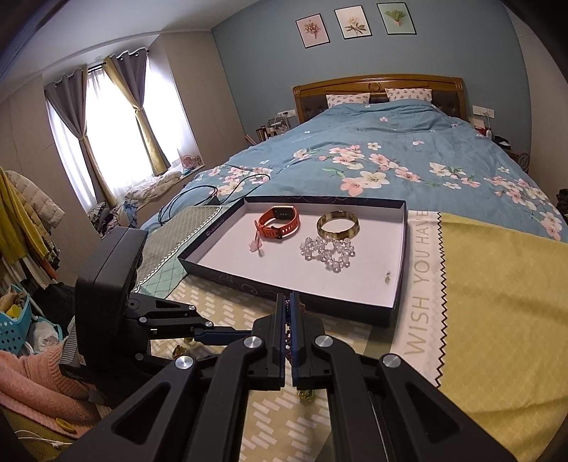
[INFO] measured depth of the wooden headboard at (306, 97): 1957 mm
[INFO] width across the orange watch at (279, 212): 70 mm
[INFO] sensor-to-orange watch at (279, 212) distance: 360 mm
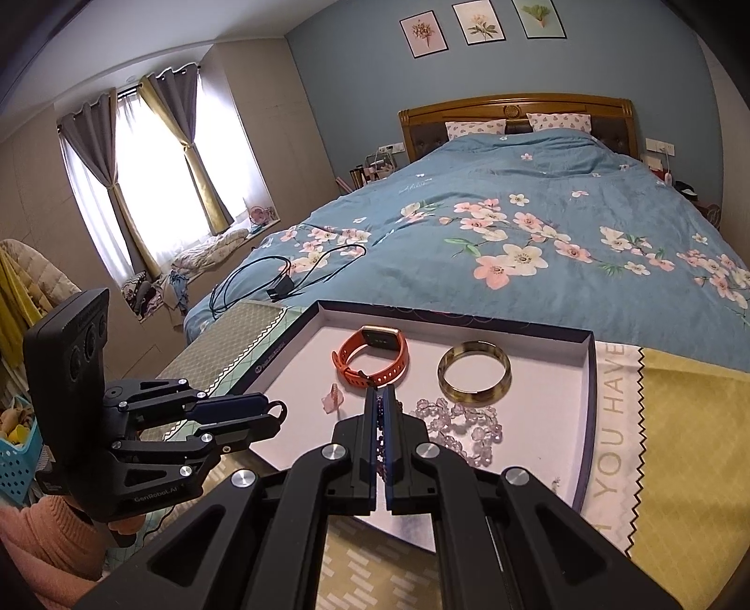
[INFO] measured depth of the orange watch at (381, 337): 275 mm
